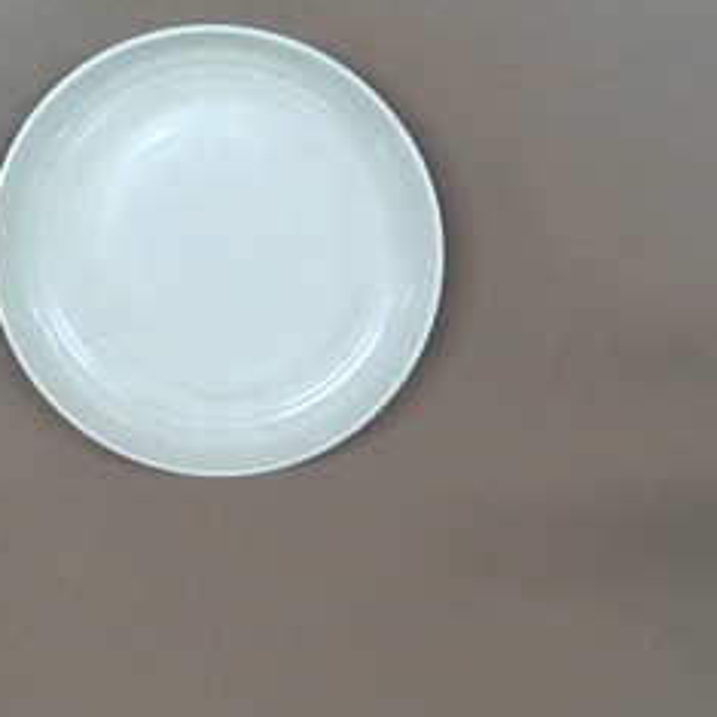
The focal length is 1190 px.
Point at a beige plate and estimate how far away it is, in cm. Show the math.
Pixel: (212, 248)
Opposite edges: (215, 25), (215, 477)
Apparent size = 477 - 25 = 452 px
True size ~ 20.0 cm
Distance from the camera = focal length * true size / apparent size = 1190 * 20.0 / 452 = 52.7 cm
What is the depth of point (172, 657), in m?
0.587
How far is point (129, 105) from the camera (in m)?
0.516
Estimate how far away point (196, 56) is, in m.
0.506
